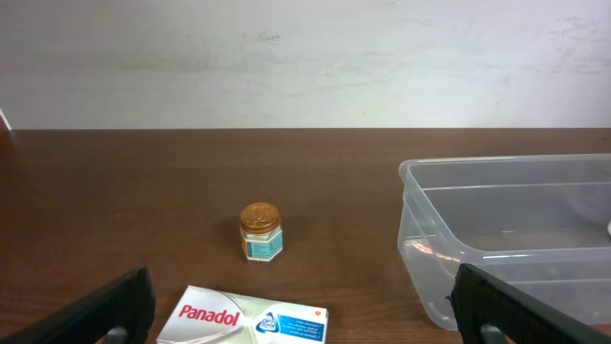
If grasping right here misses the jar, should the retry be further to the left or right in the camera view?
left
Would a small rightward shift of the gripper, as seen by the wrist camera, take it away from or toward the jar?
away from
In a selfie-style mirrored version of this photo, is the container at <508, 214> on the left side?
yes
